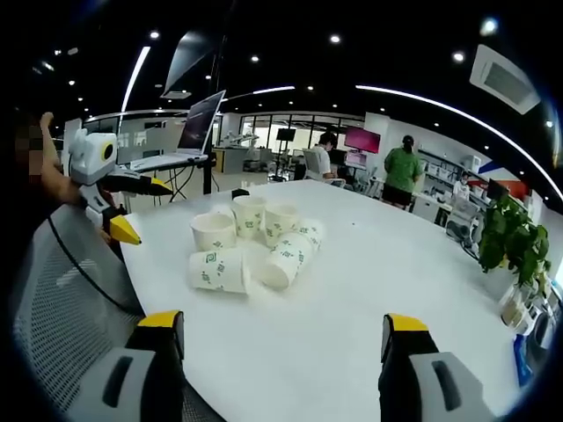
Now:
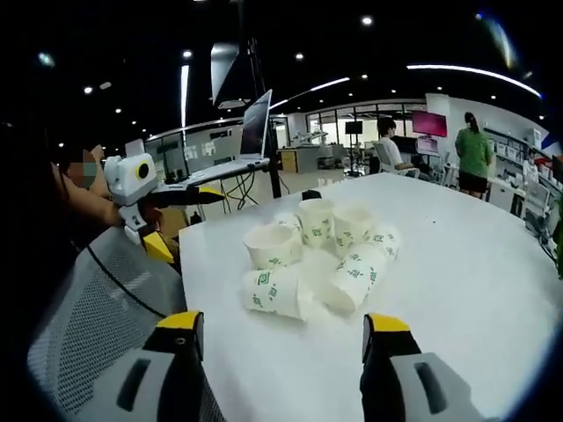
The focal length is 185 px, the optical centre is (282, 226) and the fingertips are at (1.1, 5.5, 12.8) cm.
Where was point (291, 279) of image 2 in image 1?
[236, 257]
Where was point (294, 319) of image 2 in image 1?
[237, 294]
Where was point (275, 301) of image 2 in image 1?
[223, 277]
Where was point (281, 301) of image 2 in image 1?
[227, 277]
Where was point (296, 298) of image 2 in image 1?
[241, 274]
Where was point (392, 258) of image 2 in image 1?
[316, 246]
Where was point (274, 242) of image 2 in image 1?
[217, 227]
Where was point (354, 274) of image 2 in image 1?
[286, 255]
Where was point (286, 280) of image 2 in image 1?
[232, 258]
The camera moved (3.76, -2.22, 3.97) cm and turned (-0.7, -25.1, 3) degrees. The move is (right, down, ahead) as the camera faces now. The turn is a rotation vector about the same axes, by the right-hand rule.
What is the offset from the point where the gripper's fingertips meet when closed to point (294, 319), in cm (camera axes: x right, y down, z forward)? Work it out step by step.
In image 1: (237, 294)
Lens distortion: too large to triangulate
Depth by eye ≈ 22.4 cm
Right of the camera ≈ 1.6 cm
Down from the camera ≈ 12.4 cm
Offset = (right, down, depth) − fingertips = (1.6, 12.4, 22.4) − (1.1, 5.5, 12.8) = (0.5, 6.9, 9.6) cm
Between the fingers? no
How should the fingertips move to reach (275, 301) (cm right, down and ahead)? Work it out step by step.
In image 1: (223, 277)
Lens distortion: too large to triangulate
Depth by eye ≈ 20.2 cm
Right of the camera ≈ -0.8 cm
Down from the camera ≈ 8.7 cm
Offset = (right, down, depth) − fingertips = (-0.8, 8.7, 20.2) − (1.1, 5.5, 12.8) = (-1.9, 3.2, 7.4) cm
Between the fingers? no
